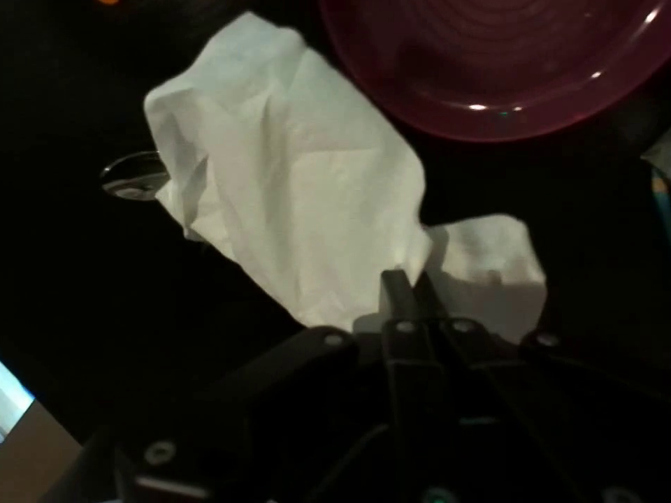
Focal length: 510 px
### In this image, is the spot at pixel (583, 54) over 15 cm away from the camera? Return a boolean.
True

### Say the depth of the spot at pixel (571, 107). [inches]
10.7 in.

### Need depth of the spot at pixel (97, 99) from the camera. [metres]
0.311 m.

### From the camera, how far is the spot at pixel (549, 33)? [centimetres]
26.8 cm.

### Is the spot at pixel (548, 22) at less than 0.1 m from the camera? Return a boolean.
False

